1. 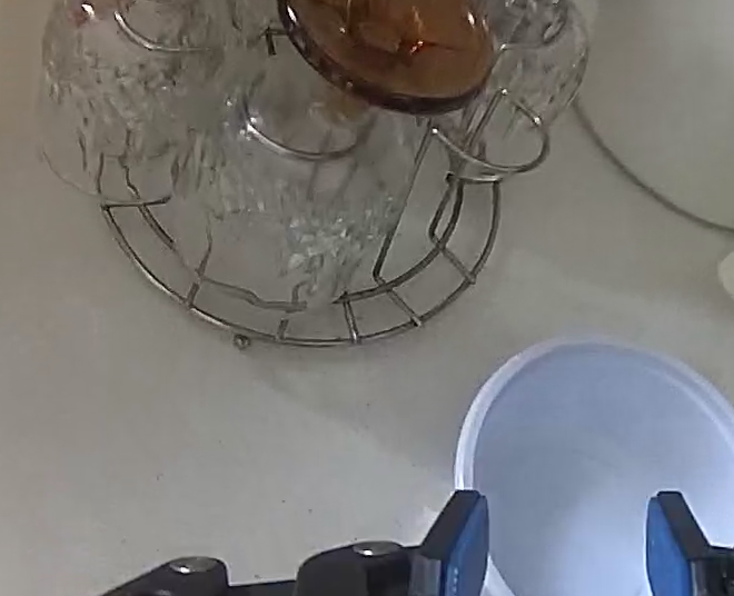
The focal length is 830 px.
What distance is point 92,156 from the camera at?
319 mm
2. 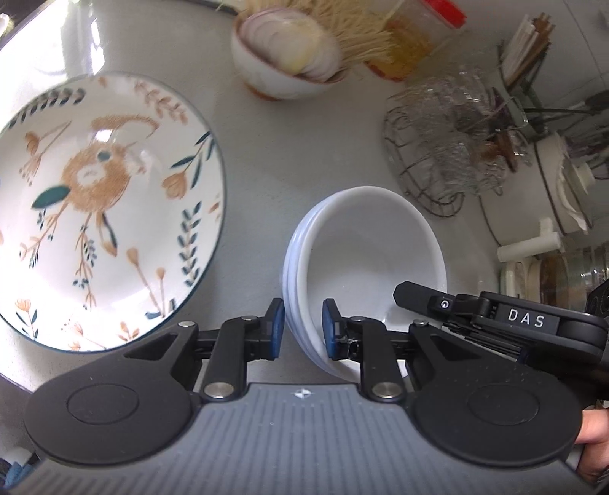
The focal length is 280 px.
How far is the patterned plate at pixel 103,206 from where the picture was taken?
148 mm
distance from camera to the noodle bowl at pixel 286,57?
191 mm
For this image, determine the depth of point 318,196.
262 mm
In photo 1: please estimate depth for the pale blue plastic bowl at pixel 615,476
299 mm
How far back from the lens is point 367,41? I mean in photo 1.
195 mm
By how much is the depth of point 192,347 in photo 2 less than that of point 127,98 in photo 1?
154 mm
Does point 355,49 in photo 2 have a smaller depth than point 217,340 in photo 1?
yes
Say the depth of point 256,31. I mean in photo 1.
216 mm
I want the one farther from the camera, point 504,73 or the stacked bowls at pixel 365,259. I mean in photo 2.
point 504,73
